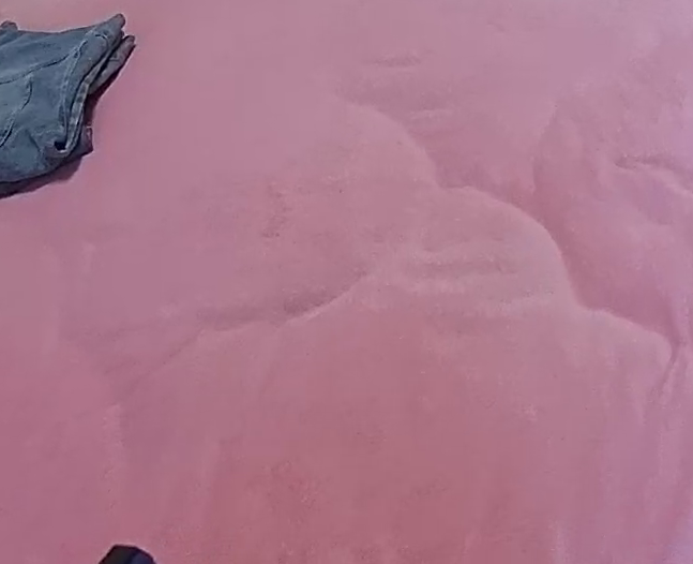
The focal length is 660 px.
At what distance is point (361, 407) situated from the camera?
12.63 inches

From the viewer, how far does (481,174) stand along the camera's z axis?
40.1 cm

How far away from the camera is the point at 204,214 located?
17.06 inches

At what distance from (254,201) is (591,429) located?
257 millimetres

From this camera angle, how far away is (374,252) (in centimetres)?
37.9

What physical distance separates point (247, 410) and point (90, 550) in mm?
117

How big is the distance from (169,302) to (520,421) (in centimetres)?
22.0

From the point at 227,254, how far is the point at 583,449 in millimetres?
240

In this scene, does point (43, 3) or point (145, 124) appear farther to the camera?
point (43, 3)

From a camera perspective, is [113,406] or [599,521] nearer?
[599,521]

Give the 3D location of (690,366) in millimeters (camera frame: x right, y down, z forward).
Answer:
(169, 39, 291)

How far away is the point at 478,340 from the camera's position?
32.9cm

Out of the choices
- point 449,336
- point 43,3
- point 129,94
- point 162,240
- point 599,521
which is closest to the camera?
point 599,521

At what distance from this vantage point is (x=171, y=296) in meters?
0.397

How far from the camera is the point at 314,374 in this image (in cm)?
33.8

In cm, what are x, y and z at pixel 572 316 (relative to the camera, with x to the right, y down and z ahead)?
(11.6, 1.7, 32.4)

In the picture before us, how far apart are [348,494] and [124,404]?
146 mm

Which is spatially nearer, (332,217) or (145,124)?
(332,217)

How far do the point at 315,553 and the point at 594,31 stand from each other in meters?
0.439

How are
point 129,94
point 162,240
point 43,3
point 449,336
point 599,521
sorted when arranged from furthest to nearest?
1. point 43,3
2. point 129,94
3. point 162,240
4. point 449,336
5. point 599,521

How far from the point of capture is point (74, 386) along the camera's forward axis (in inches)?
14.80

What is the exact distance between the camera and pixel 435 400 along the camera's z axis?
12.35 inches

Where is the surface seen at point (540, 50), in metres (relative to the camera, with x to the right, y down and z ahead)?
(0.144, -0.183, 0.473)
